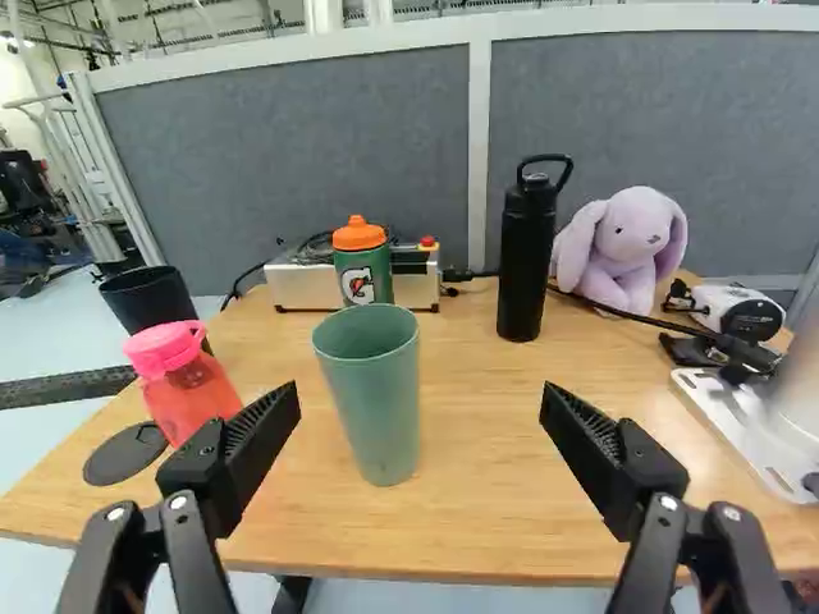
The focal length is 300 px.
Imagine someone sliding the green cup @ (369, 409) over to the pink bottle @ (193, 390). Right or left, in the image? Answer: Left.
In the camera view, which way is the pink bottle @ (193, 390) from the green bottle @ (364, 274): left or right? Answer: Left.
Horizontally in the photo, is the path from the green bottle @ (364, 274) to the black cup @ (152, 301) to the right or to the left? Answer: Left.
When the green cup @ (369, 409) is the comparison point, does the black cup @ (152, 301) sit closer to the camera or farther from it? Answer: Farther.
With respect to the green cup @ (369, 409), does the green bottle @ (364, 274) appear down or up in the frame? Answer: Up.
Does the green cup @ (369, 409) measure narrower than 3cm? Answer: No.
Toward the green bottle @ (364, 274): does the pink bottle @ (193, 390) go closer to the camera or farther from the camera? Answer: Farther.
